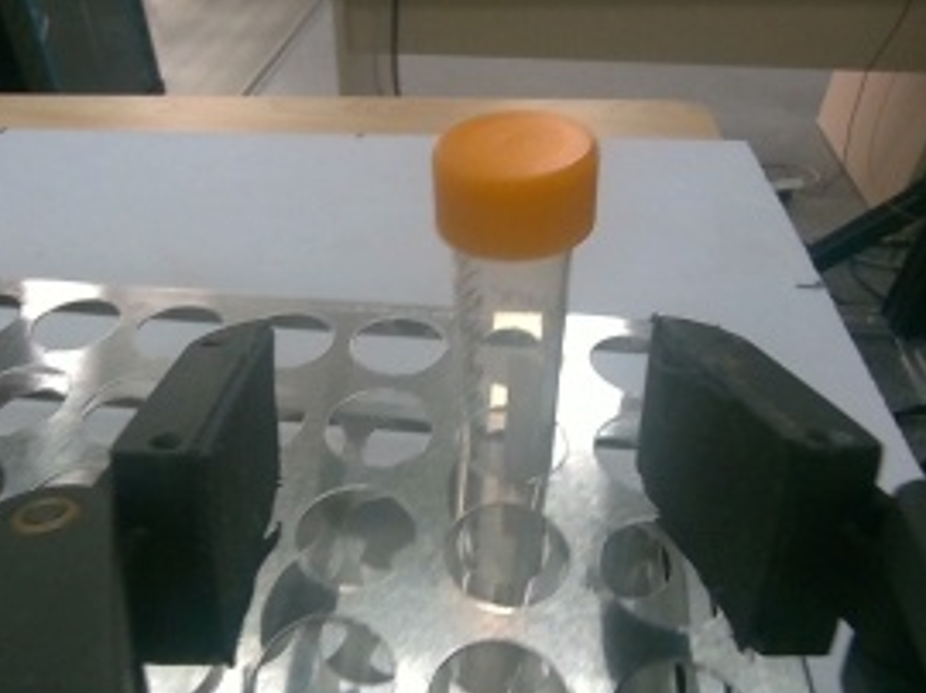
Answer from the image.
Question: Do you know how wide the orange cap located at (516, 159) is? Report lengths in metres. Roughly is fine. Digits only.
Answer: 0.02

